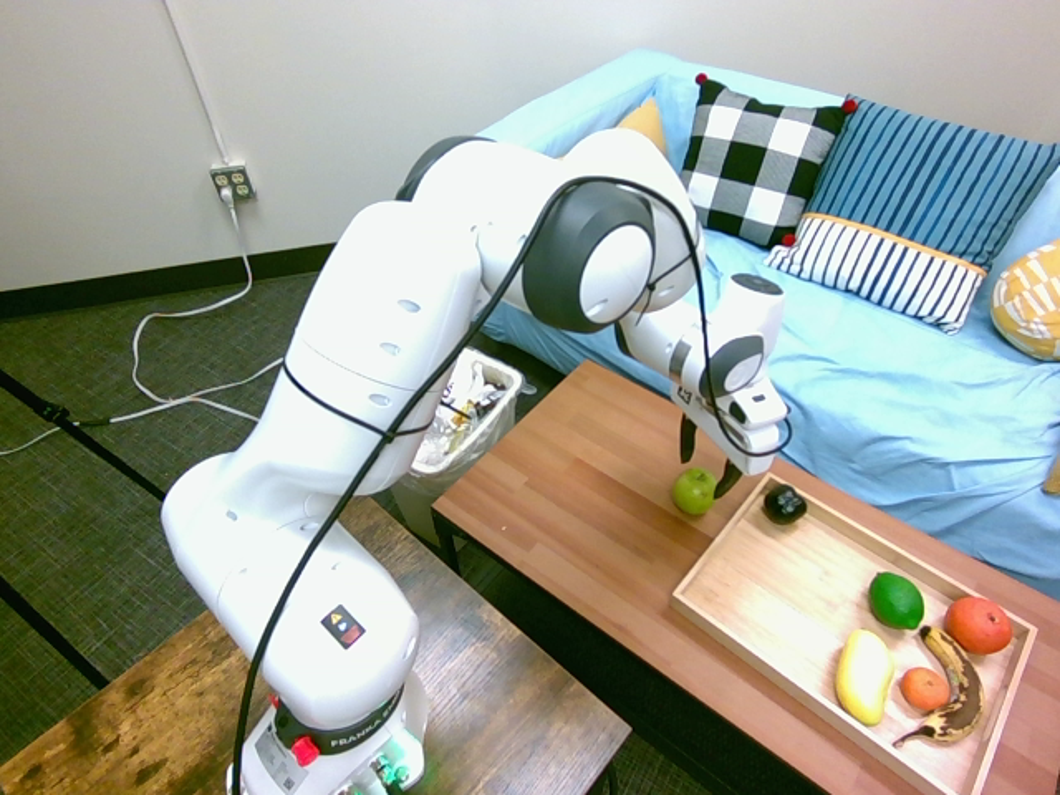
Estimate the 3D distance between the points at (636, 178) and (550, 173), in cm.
8.9
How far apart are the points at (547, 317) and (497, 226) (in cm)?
7.3
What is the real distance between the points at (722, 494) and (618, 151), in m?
0.62
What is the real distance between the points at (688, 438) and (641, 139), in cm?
59.5
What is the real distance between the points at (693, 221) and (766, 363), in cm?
36.7
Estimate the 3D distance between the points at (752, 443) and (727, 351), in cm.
16.2
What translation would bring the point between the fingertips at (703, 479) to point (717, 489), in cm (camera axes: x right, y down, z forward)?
0.9, 0.9, -5.1
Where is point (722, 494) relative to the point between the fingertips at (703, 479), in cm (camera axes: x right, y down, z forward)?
1.8, 1.7, -4.6
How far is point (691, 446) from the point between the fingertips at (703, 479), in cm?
5.5
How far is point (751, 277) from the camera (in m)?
0.84
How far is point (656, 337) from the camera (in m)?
0.82
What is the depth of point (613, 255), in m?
0.43
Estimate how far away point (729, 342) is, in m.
0.78
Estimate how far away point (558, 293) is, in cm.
43.9
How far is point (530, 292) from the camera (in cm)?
45.6
